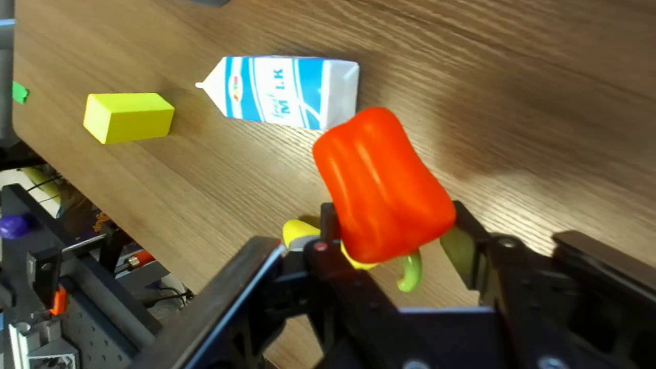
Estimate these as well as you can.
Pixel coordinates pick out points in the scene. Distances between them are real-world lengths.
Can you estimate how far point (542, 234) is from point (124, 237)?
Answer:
roughly 45.2 cm
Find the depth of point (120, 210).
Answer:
roughly 40.3 cm
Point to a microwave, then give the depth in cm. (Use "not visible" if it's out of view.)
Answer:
not visible
